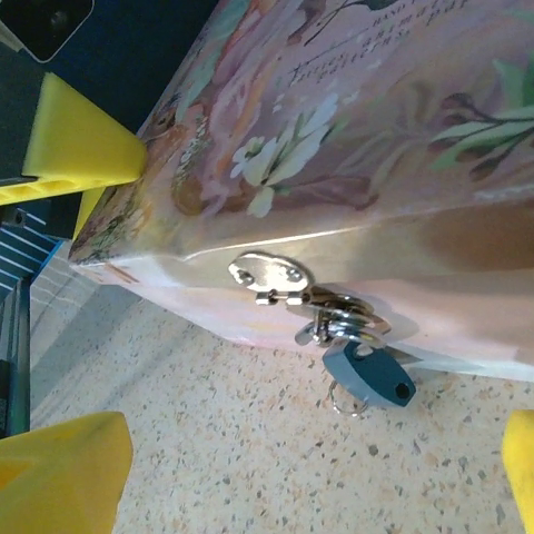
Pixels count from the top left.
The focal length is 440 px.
To set a sponge in the same half of the image as the part of the pink illustrated box at <418, 134>, should the robot put it in the right or left half?
Options: left | right
-> right
With the gripper at the image centre, which of its sides is more likely to bump the padlock, right or left?
Options: left | right
-> right
